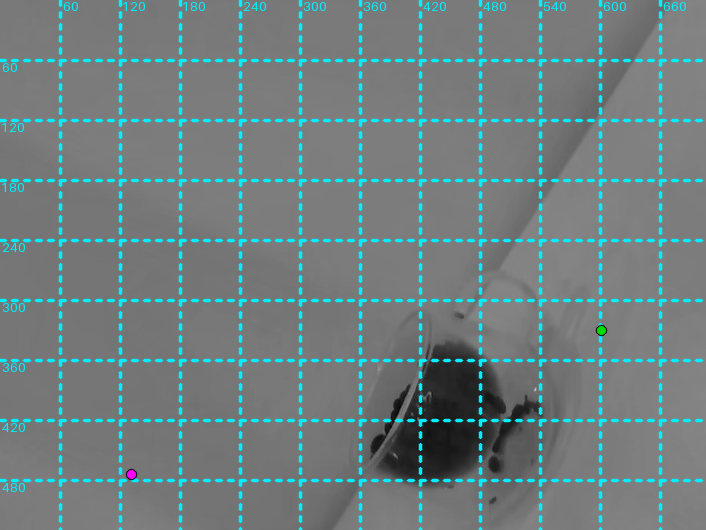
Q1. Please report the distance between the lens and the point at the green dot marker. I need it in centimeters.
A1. ~34.3cm.

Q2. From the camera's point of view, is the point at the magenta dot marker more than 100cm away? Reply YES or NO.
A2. NO.

